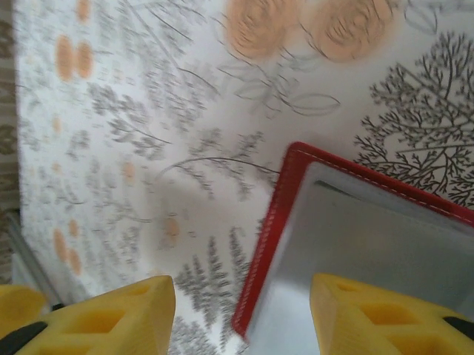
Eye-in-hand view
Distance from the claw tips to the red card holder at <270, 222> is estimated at 0.04 meters.
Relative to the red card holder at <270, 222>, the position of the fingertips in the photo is lower.
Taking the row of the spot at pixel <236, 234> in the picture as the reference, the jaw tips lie below it.
